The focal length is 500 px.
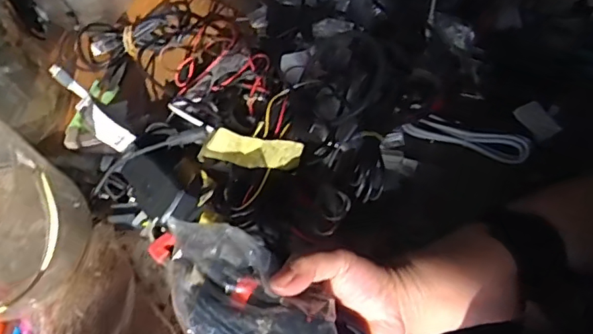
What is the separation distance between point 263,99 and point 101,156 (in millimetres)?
149

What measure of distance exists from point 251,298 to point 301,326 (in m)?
0.032

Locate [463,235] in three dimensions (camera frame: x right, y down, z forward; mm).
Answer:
(117, 47, 350)

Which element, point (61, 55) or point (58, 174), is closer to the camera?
point (58, 174)

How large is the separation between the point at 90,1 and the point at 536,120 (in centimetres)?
43.9

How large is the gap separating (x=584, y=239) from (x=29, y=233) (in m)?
0.417

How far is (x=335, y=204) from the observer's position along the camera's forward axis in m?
0.361

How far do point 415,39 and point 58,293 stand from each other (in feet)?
1.214

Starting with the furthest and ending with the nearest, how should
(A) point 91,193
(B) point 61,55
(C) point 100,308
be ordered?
1. (B) point 61,55
2. (A) point 91,193
3. (C) point 100,308

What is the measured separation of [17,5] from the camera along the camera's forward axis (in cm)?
43.5

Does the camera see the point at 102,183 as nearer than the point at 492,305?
No

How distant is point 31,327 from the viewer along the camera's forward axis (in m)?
0.373

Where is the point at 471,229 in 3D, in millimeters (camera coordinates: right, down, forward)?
(122, 44, 352)

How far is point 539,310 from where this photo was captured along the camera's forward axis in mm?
310

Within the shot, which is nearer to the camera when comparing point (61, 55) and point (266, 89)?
point (266, 89)

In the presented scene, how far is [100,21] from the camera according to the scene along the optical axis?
1.663ft

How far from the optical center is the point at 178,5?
1.780ft

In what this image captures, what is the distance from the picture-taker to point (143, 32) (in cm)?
50.0

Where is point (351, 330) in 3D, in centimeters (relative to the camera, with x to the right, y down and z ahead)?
(3.3, 9.7, 29.7)

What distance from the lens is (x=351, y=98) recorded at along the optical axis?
16.68 inches

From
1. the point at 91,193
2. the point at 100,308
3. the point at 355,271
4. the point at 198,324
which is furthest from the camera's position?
the point at 91,193

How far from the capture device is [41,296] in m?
0.382
